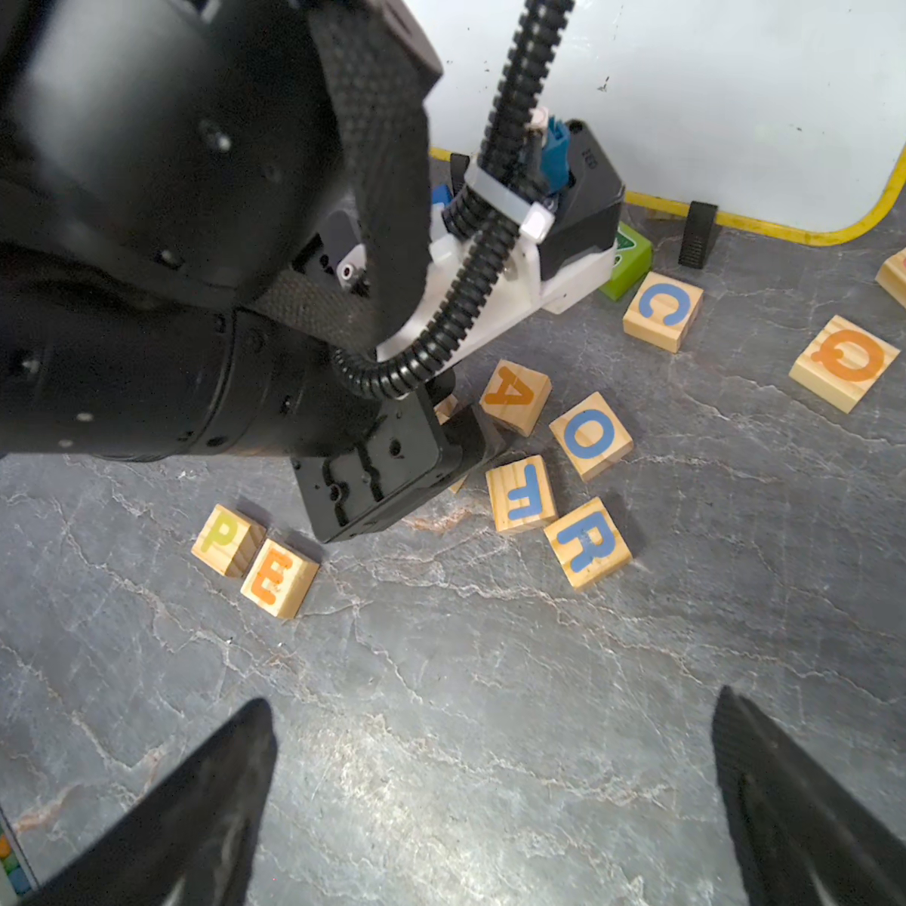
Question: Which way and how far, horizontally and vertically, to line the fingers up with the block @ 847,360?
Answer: Right by 0.155 m and up by 0.018 m

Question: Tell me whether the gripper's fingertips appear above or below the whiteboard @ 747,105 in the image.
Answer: Below

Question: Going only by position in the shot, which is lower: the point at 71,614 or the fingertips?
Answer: The fingertips

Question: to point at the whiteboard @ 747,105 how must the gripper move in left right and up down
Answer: Right by 0.110 m and up by 0.112 m

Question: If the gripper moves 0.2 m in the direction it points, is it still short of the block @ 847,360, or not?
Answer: No

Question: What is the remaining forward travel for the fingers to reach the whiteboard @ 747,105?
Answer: 0.197 m

